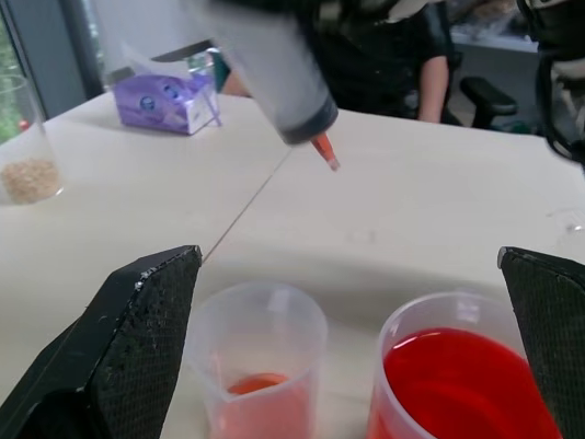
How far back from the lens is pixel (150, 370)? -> 2.8 in
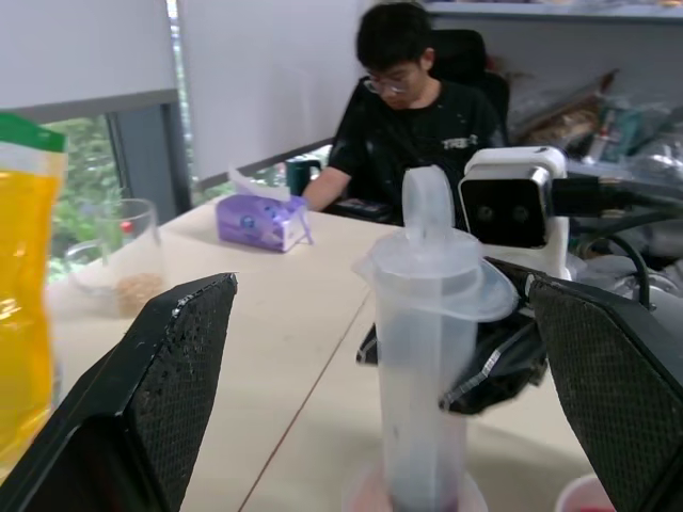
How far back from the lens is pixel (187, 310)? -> 3.0 in
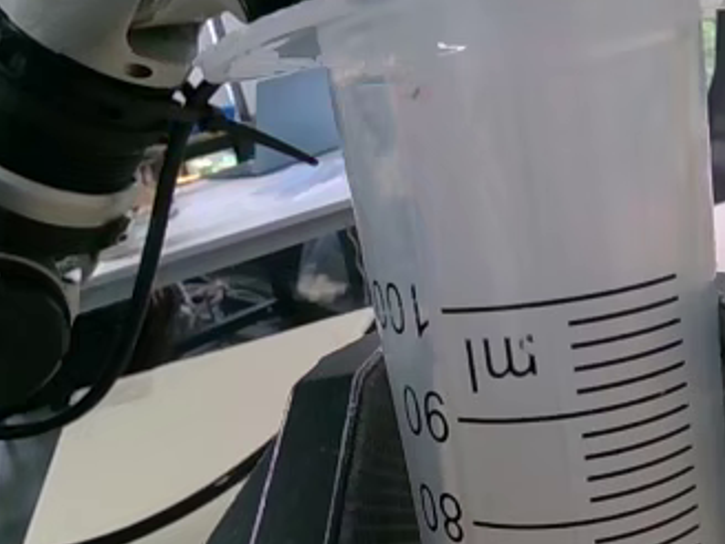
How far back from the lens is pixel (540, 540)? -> 3.0 in
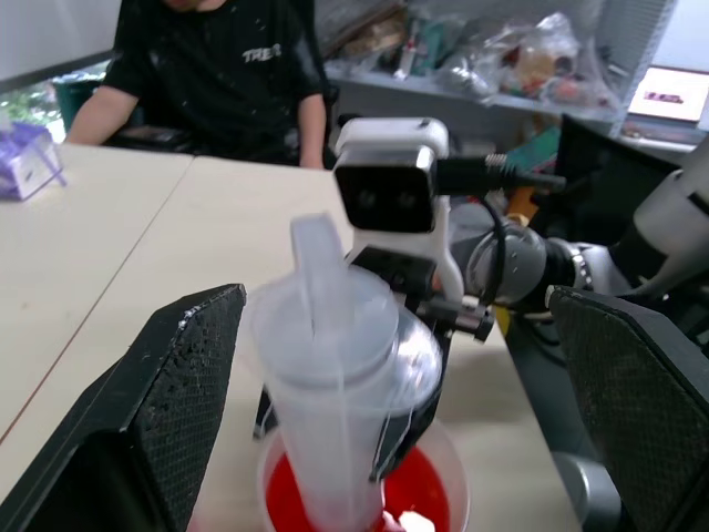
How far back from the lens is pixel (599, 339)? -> 3.2 in
